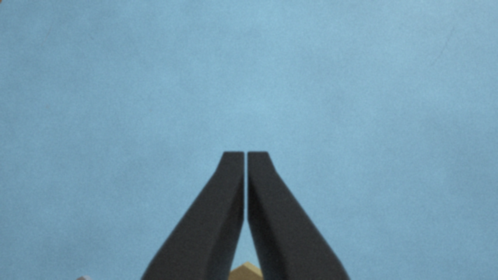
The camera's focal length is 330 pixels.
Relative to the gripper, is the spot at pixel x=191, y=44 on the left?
yes
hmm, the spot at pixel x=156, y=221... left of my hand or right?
left
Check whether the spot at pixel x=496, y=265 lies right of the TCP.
yes
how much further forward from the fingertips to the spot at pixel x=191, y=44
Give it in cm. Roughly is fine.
around 10cm
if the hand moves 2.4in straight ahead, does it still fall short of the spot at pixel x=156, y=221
no
